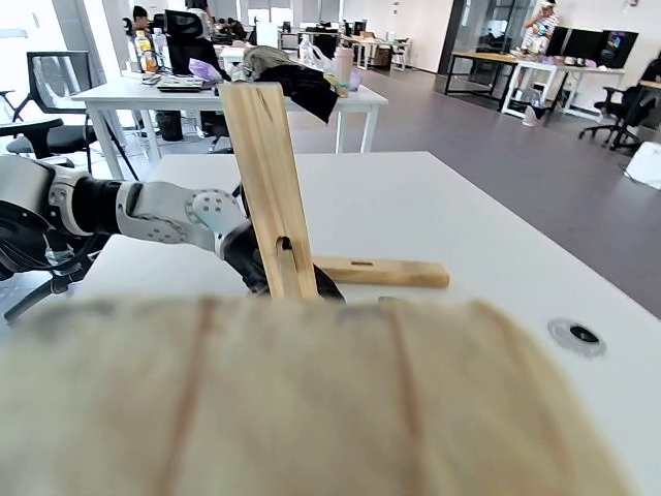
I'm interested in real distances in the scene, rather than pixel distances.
How far is the spot at pixel 655,342 located from the spot at pixel 275,174?
40.4 centimetres.
Is the gap between the camera and the spot at pixel 232,249 smaller than 60 centimetres? Yes or no?
Yes.
How far is the spot at pixel 171,240 away from the spot at pixel 325,223?
24.5 centimetres.
